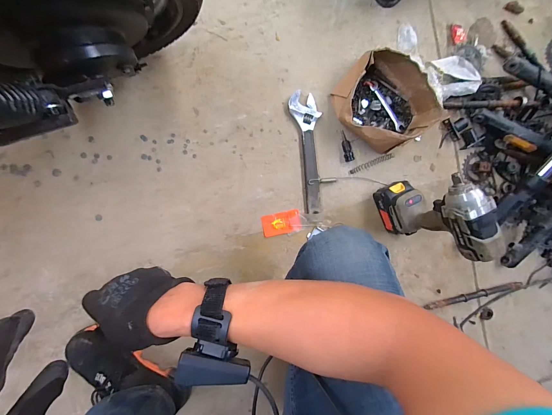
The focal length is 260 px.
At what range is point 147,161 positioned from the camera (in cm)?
55.6

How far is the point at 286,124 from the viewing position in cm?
59.3

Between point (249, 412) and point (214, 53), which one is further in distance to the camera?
point (249, 412)

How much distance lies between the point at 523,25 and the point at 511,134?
30.9 cm

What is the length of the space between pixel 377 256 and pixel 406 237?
42.0 centimetres

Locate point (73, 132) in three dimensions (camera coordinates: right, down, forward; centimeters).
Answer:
(-41.6, -15.5, 53.1)

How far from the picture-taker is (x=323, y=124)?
60.3 cm

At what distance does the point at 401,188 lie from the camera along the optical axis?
1.915 feet

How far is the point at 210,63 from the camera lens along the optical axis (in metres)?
0.567

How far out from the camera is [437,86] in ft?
1.963

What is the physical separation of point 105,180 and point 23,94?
0.903 ft

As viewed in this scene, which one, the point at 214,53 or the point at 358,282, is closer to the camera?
the point at 358,282

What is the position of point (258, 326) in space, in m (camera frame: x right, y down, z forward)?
(-0.016, 0.107, 0.233)

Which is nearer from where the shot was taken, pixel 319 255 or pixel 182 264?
pixel 319 255

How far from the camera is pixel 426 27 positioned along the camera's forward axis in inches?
24.92

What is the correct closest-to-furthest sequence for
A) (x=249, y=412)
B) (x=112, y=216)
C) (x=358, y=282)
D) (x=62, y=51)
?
(x=358, y=282) → (x=62, y=51) → (x=112, y=216) → (x=249, y=412)

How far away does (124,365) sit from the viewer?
0.506m

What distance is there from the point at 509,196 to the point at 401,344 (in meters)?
0.624

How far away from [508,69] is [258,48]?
606mm

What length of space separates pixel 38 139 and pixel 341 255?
0.626 metres

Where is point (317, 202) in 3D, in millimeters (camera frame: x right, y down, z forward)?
(96, -12, 602)

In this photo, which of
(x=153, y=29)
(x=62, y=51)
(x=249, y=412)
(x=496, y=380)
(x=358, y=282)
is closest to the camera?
(x=496, y=380)

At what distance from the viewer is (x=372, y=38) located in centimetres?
61.2
